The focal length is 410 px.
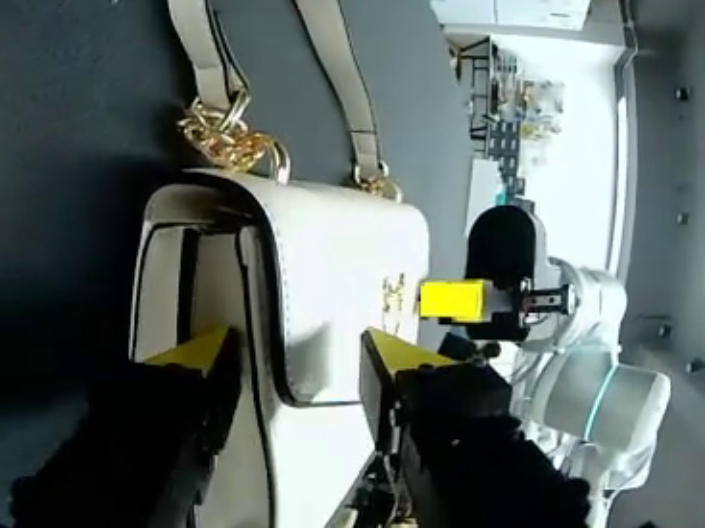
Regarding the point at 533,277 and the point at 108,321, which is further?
the point at 533,277

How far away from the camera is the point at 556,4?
3683 mm

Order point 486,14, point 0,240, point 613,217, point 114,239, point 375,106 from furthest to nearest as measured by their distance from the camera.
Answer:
point 613,217 → point 486,14 → point 375,106 → point 114,239 → point 0,240

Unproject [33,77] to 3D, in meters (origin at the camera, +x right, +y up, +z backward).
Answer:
(-0.073, 0.040, -0.064)

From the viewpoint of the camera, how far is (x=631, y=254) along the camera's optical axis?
4.574 m

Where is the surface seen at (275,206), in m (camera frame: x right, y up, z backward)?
(-0.020, 0.015, -0.104)

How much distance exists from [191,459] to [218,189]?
6.6cm

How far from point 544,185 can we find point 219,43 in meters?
5.781

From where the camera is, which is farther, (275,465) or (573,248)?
(573,248)

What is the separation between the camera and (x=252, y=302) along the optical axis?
0.101 meters

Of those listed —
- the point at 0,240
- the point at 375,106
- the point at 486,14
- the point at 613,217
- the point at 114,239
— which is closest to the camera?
the point at 0,240

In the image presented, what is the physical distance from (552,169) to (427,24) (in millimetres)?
5426

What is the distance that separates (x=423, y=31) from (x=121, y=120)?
17.41 inches

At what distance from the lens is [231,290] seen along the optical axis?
103 mm

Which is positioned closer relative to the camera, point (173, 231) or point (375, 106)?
point (173, 231)

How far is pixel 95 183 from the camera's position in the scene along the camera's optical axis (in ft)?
0.296

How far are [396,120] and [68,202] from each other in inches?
12.59

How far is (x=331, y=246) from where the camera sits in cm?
13.0

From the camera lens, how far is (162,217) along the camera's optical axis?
104 mm

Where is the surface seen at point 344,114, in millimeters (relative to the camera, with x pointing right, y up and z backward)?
(-4, 91, -237)

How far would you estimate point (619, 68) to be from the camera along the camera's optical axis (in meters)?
4.505

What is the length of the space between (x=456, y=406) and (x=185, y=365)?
0.059m

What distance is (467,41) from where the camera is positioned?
470.8 centimetres
